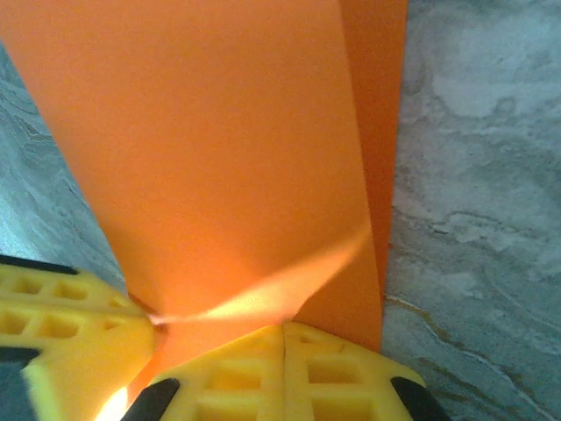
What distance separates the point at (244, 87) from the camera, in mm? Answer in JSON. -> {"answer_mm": 77}
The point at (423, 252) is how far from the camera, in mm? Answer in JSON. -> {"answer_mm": 67}
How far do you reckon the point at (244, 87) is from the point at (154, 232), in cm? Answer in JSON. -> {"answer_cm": 6.1}
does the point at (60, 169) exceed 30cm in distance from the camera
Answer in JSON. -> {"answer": false}
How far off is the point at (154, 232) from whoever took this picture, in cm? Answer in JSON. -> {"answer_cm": 11.3}
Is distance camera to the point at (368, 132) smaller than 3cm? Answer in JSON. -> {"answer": false}
